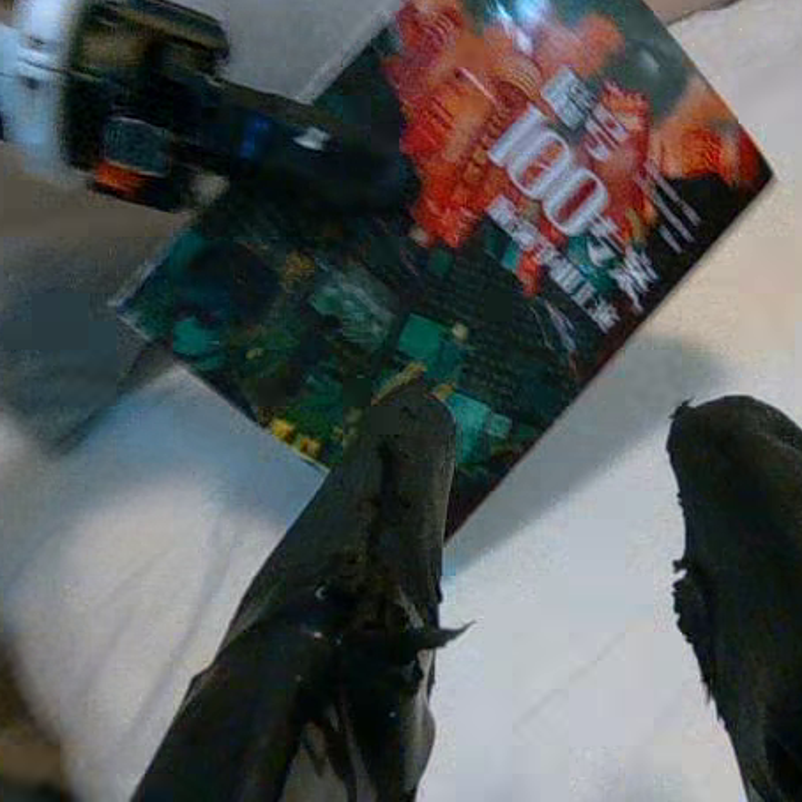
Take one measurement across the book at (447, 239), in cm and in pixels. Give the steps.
Real size ~ 20.9 cm
Edges: (272, 432), (653, 15)
Apparent size = sqrt((653 - 272)**2 + (432 - 15)**2) = 565 px
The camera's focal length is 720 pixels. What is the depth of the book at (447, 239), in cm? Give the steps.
Distance from the camera = focal length * real size / apparent size = 720 * 20.9 / 565 = 26.6 cm
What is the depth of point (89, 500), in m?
0.35
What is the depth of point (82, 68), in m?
0.20
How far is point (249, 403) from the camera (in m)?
0.26
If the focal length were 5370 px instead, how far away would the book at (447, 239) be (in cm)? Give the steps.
Distance from the camera = focal length * real size / apparent size = 5370 * 20.9 / 565 = 198.6 cm
